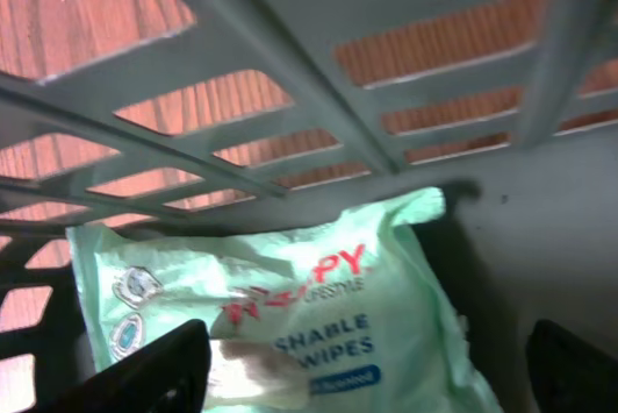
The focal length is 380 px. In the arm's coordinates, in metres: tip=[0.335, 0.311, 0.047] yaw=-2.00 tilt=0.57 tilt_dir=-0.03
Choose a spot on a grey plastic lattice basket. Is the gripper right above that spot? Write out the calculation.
Grey plastic lattice basket: at (338, 105)
Going straight down, the gripper lands at: (361, 343)
Error right in the image ≈ 0.004 m
Error up in the image ≈ 0.049 m
Image right, in the arm's axes = (cos(yaw), sin(yaw)) = (cos(-2.00), sin(-2.00)) = (-0.416, -0.909)
Image up, in the arm's axes = (-sin(yaw), cos(yaw)) = (0.909, -0.416)
Move = error right × image right + error up × image up = 0.004 × (-0.416, -0.909) + 0.049 × (0.909, -0.416) = (0.043, -0.024) m
Target = tip + move = (0.335, 0.311) + (0.043, -0.024) = (0.378, 0.287) m
Length of the move = √(0.043² + (-0.024)²) = 0.049 m
Lined up (within 0.02 m)? 0.049 ≥ 0.02, so no
